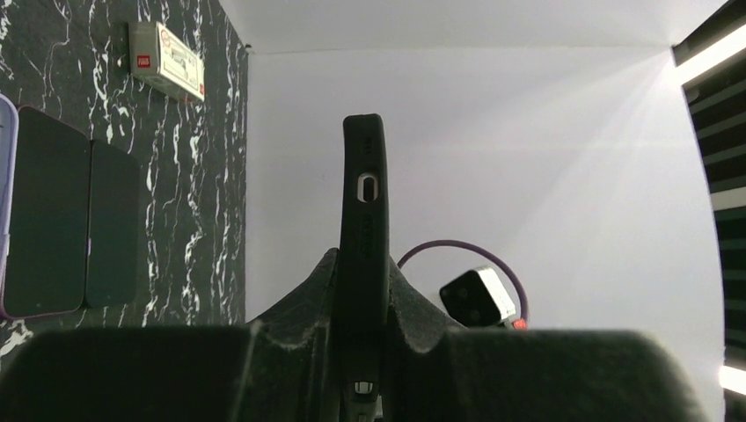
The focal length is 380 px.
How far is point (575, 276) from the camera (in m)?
0.77
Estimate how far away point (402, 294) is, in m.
0.10
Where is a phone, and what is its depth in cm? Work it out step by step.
Position in the image: (42, 289)
Endpoints: (39, 315), (58, 120)
Size in pixels = sqrt((58 - 39)^2 + (315 - 120)^2) = 196 px
Actual size: about 14.5 cm
Depth = focal length * actual size / size in pixels = 380 * 14.5 / 196 = 28.1 cm
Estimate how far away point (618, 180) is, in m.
0.80
